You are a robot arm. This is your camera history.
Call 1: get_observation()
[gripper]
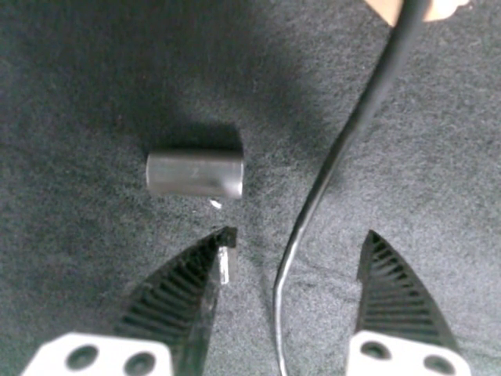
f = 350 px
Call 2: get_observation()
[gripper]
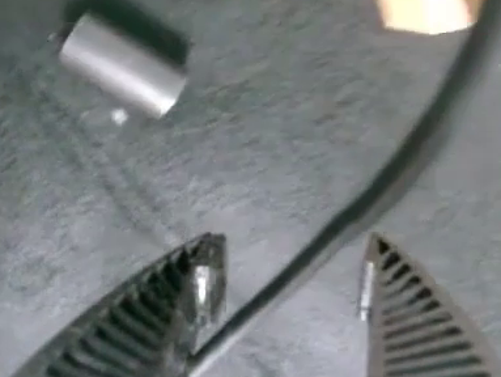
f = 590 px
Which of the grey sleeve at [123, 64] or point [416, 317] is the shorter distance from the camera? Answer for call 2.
Point [416, 317].
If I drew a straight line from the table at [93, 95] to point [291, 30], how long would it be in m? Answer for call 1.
Roughly 0.088 metres.
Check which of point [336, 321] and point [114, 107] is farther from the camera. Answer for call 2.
Point [336, 321].
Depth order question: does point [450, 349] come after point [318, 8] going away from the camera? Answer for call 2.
No.
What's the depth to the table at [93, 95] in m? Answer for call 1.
Roughly 0.154 metres.
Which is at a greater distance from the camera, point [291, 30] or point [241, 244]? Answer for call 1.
Point [241, 244].
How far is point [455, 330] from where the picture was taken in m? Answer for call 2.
Roughly 0.100 metres.
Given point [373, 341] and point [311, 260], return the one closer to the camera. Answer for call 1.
Point [373, 341].
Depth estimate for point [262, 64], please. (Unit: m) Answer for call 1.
Roughly 0.148 metres.
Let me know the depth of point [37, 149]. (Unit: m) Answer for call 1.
Roughly 0.162 metres.
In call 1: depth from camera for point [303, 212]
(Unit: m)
Roughly 0.169 metres.
